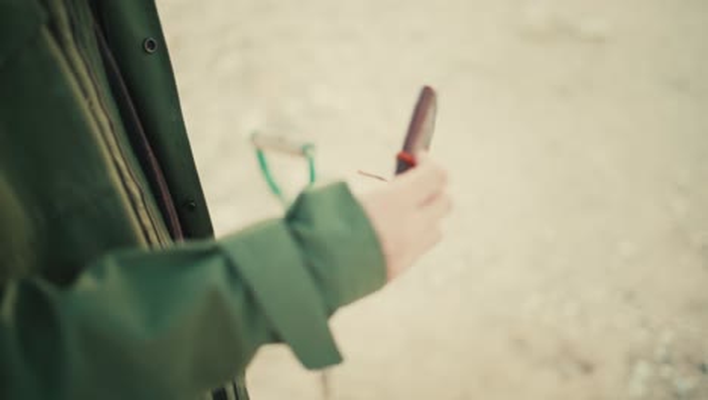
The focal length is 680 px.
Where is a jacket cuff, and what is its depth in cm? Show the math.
Pixel: (285, 290)
Edges: (250, 228), (327, 365)
Apparent size = √((327 − 250)² + (365 − 228)²) = 157 px
Physical size ≈ 11.4 cm
Distance = focal length × physical size ÷ apparent size = 680 × 11.4 ÷ 157 = 49.4 cm
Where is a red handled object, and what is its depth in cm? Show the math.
Pixel: (418, 131)
Edges: (400, 173), (433, 90)
Apparent size = √((433 − 400)² + (173 − 90)²) = 89 px
Physical size ≈ 8.2 cm
Distance = focal length × physical size ÷ apparent size = 680 × 8.2 ÷ 89 = 62.7 cm
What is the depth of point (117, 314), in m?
0.45
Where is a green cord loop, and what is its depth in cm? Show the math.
Pixel: (271, 179)
Edges: (263, 178), (313, 161)
Apparent size = √((313 − 263)² + (178 − 161)²) = 53 px
Physical size ≈ 5.6 cm
Distance = focal length × physical size ÷ apparent size = 680 × 5.6 ÷ 53 = 71.8 cm
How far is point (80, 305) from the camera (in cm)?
44.3
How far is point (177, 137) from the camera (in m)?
0.66
